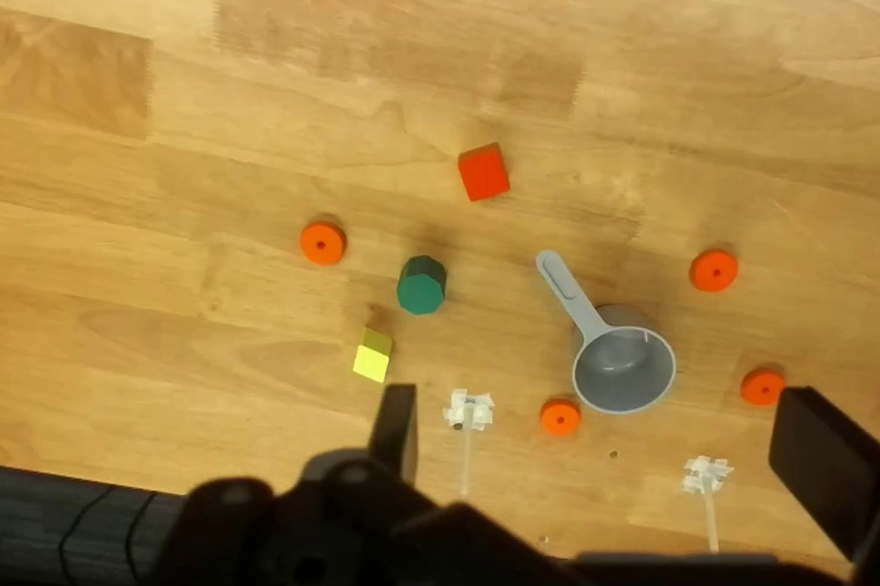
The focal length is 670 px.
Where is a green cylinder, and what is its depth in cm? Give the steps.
Location: (422, 287)
Edges: (397, 285), (445, 285)
Span in pixels = 445 - 397 = 48 px
True span ~ 3.8 cm
Depth = focal length * true span / span in pixels = 670 * 3.8 / 48 = 53.0 cm
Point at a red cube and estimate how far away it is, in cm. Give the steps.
Location: (483, 172)
Edges: (476, 147), (491, 198)
Span in pixels = sqrt((491 - 476)**2 + (198 - 147)**2) = 53 px
True span ~ 3.9 cm
Depth = focal length * true span / span in pixels = 670 * 3.9 / 53 = 49.3 cm
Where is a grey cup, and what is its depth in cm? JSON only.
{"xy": [626, 372], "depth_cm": 61.4}
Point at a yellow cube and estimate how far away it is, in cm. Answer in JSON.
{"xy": [373, 355], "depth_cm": 57.6}
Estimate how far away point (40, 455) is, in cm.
68.1
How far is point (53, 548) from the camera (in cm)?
194.9
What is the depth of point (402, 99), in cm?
50.9
